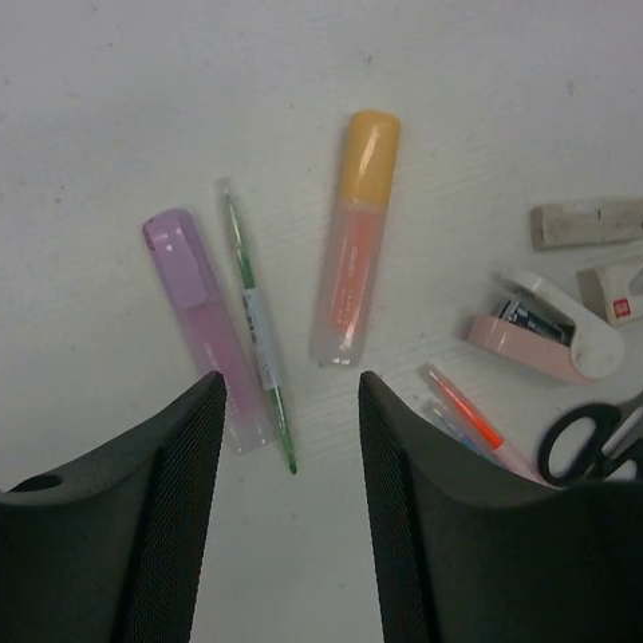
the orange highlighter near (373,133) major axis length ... 0.116 m.
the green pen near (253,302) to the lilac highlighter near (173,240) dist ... 0.046 m.
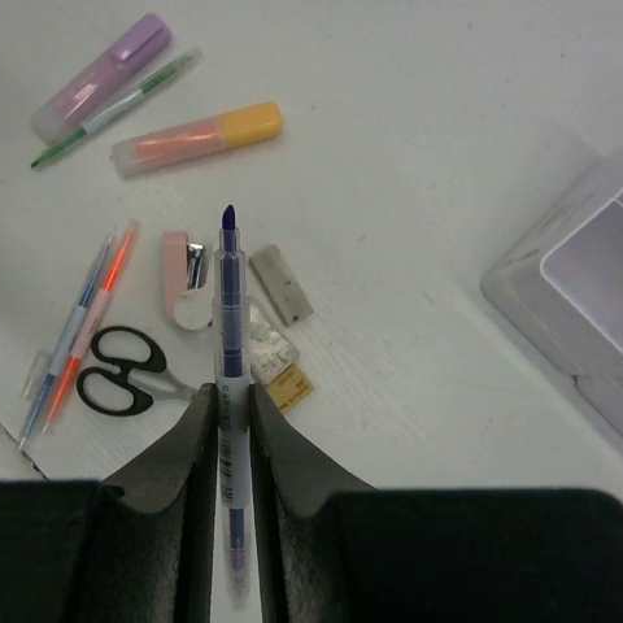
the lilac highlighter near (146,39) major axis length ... 0.117 m.
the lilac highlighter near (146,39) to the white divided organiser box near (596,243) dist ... 0.329 m.
